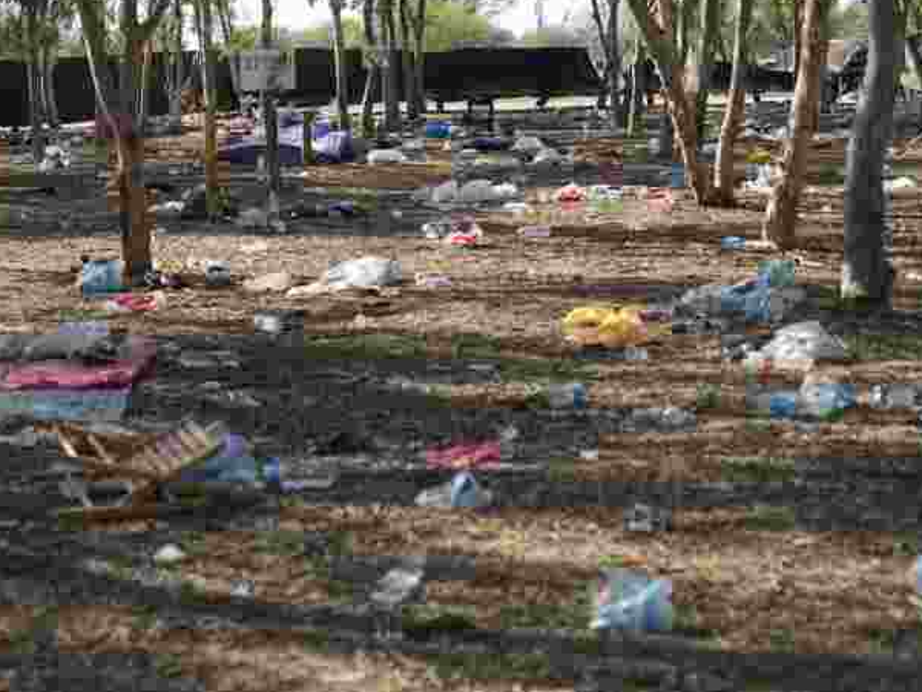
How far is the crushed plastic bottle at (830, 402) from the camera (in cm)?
683.0
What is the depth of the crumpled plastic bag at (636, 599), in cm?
421.5
